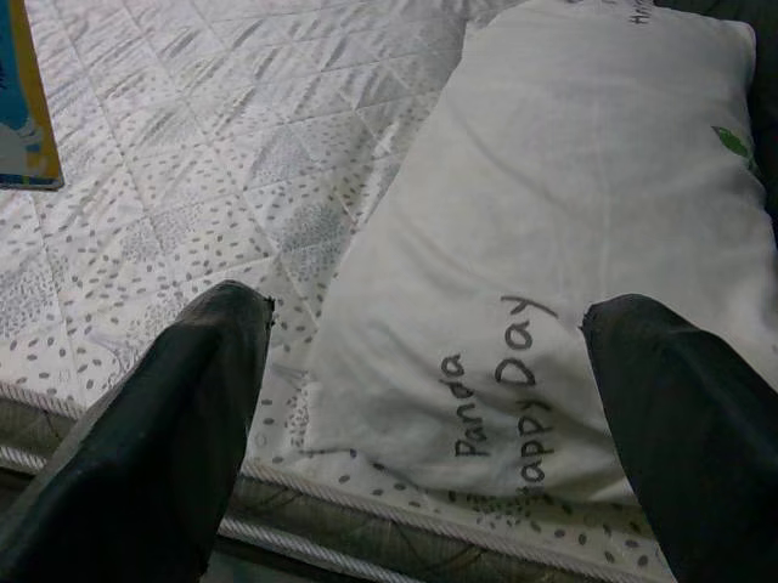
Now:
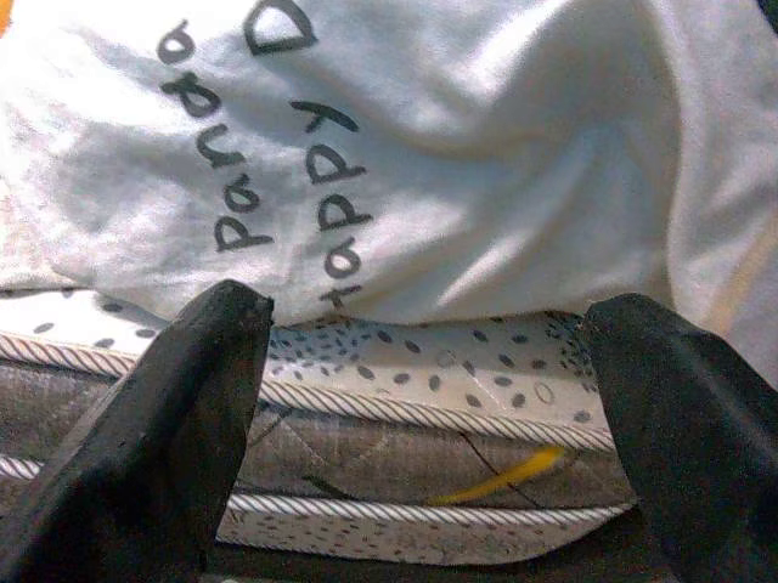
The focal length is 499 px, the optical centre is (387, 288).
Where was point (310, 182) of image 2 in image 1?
[519, 434]
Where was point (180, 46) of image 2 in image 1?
[455, 369]
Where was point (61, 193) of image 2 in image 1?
[366, 412]
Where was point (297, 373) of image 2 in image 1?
[492, 523]
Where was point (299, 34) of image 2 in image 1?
[527, 377]
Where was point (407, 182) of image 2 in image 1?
[579, 440]
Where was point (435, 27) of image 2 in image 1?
hidden
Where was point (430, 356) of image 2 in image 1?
[580, 518]
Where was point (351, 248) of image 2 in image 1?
[539, 466]
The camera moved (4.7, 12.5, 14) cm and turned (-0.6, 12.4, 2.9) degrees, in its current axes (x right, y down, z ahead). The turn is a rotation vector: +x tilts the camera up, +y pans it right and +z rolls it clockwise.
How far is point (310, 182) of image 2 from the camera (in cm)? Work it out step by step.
Match in image 1: (519, 434)
Lens distortion: small
Without the rotation = (519, 434) rotated by (0.6, -12.4, -2.9) degrees = (415, 420)
Disparity in y = 420 - 182 = 238 px
Pixels from centre = 420 - 288 = 132 px
Depth = (focal length * move down - pixels from centre * move ahead) / disparity = (499 * 12.5 - 132 * 14) / 238 = (6237.5 - 1848) / 238 = 4389.5 / 238 = 18.4 cm
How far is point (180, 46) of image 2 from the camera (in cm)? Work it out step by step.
Match in image 1: (455, 369)
Lens distortion: small
Without the rotation = (455, 369) rotated by (0.6, -12.4, -2.9) degrees = (350, 362)
Disparity in y = 362 - 46 = 316 px
Pixels from centre = 362 - 288 = 74 px
Depth = (focal length * move down - pixels from centre * move ahead) / disparity = (499 * 12.5 - 74 * 14) / 316 = (6237.5 - 1036) / 316 = 5201.5 / 316 = 16.5 cm
